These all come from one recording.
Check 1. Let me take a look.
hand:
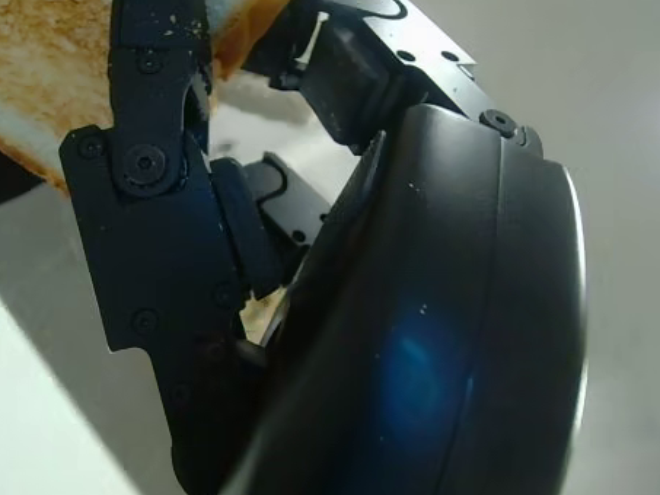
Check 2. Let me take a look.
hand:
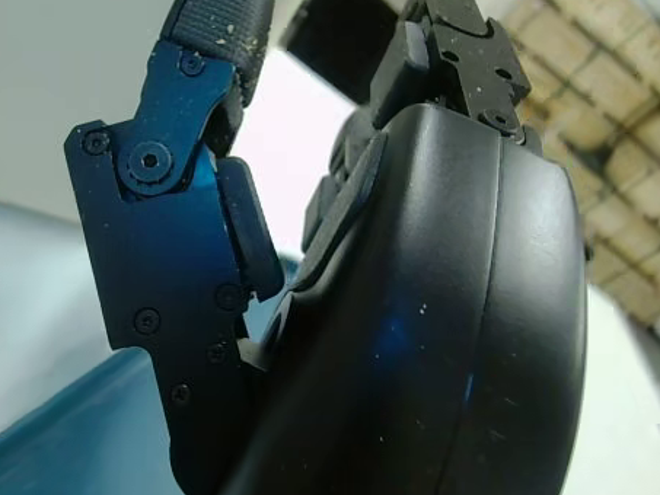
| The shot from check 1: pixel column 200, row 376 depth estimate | 70 mm. |
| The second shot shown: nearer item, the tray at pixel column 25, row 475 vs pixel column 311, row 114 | The tray at pixel column 25, row 475. |
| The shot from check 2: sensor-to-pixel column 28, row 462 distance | 146 mm. |
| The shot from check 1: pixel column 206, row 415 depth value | 70 mm. |
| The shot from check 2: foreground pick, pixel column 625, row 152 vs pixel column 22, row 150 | Pixel column 22, row 150. |
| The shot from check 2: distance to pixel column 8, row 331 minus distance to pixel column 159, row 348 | 91 mm. |
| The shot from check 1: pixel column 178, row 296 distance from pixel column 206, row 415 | 19 mm. |
